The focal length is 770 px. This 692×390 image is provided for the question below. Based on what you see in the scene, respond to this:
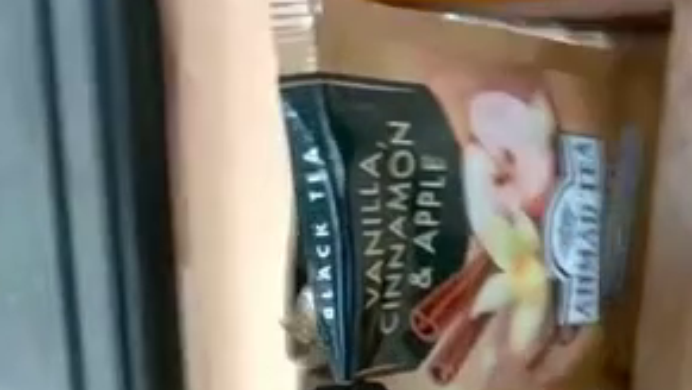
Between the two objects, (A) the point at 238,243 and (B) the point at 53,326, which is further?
(B) the point at 53,326

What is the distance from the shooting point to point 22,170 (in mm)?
1914

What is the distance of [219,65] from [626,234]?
6.15 inches

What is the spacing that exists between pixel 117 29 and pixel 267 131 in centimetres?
7.1

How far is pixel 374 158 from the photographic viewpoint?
0.115 m

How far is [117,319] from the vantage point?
27.6cm

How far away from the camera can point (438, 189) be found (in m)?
0.122

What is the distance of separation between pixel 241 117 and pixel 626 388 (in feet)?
0.509

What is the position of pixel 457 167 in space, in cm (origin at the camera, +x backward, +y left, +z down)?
(-12.5, -1.7, -0.4)

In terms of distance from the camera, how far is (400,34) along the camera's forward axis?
0.124 m

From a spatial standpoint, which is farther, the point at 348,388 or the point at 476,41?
the point at 476,41

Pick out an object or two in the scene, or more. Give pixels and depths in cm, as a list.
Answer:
- pale tea sachet (483, 246): 12.7 cm

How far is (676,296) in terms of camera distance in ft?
0.425

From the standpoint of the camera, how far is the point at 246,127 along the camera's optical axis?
25.6 cm

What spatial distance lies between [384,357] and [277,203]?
0.141m

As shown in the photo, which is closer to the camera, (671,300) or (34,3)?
(671,300)

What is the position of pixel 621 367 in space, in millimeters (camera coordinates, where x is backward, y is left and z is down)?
(-145, -51, 32)

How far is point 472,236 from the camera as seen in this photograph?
0.125m
